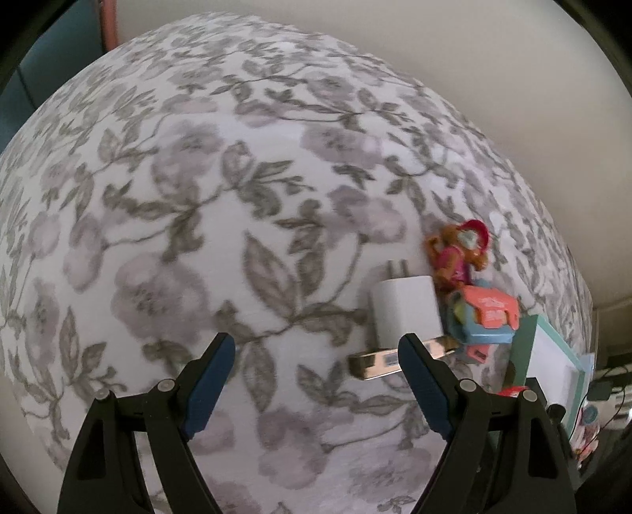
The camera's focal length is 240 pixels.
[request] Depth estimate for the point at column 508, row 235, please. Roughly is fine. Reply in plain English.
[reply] The camera is separated from the point at column 508, row 235 by 9 inches.
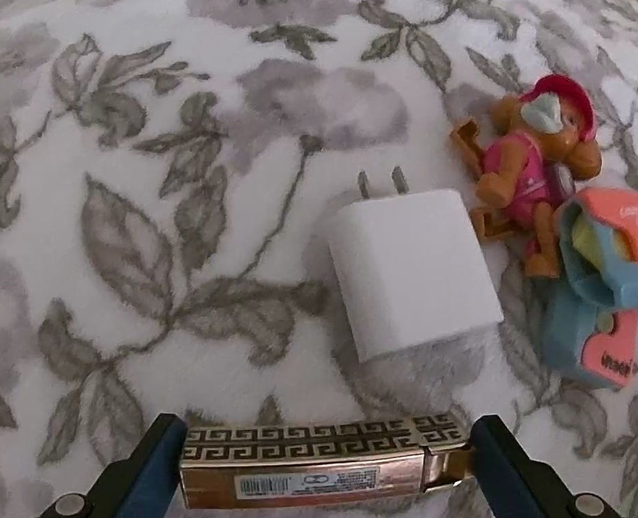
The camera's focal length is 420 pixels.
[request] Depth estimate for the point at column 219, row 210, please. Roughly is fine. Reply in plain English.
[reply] The camera is separated from the point at column 219, row 210 by 5 inches.
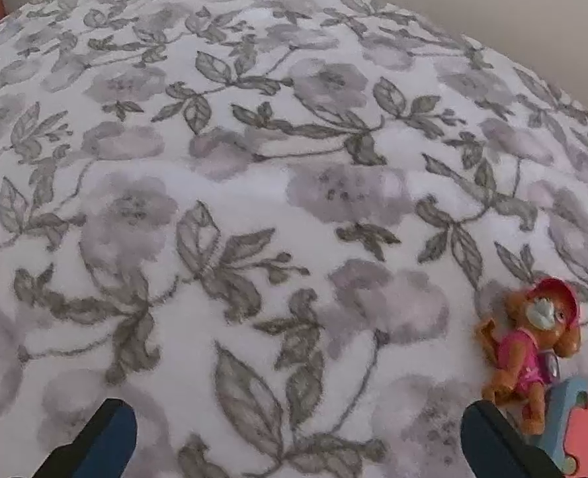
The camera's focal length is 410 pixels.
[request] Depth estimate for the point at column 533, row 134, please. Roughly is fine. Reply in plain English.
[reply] The camera is separated from the point at column 533, row 134 by 12 inches.
